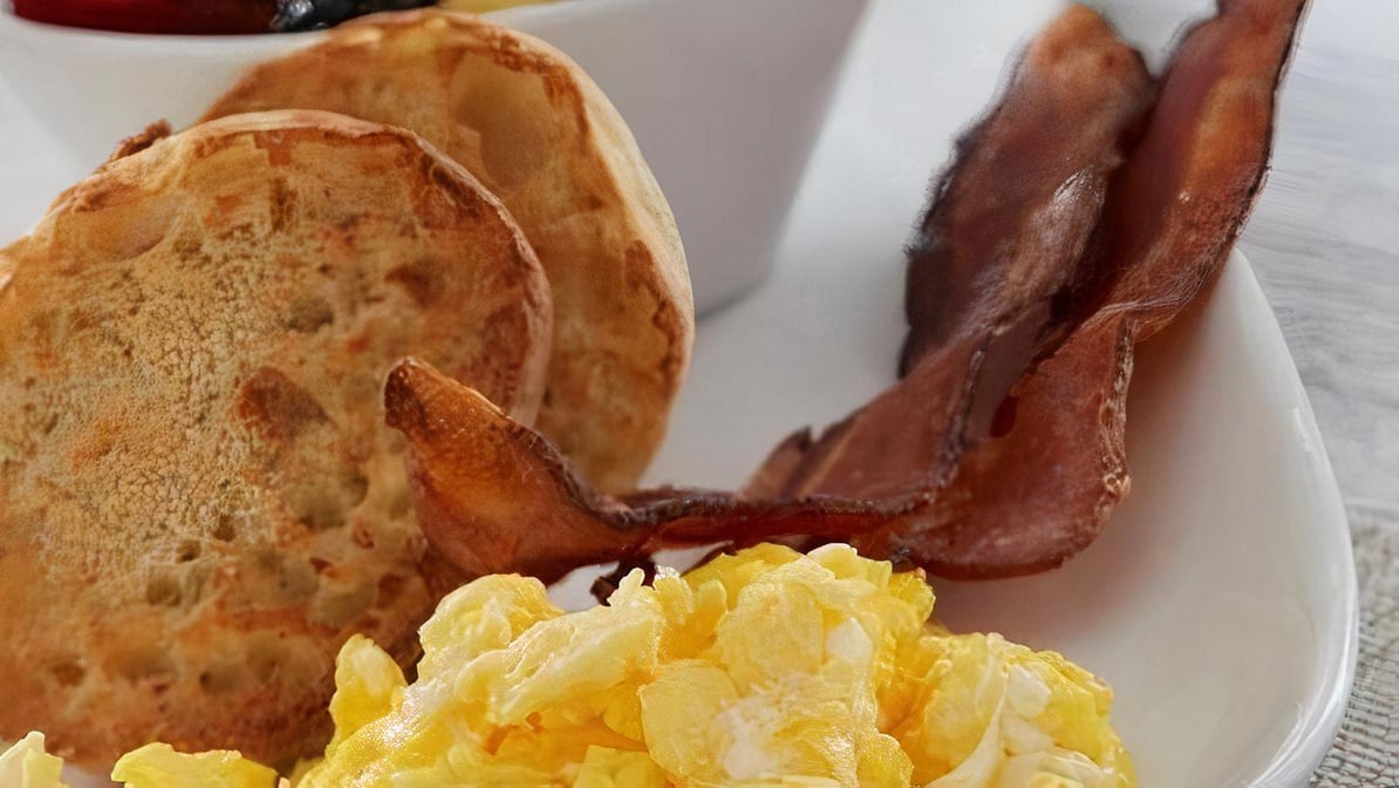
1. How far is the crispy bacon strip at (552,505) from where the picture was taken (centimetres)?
28.4
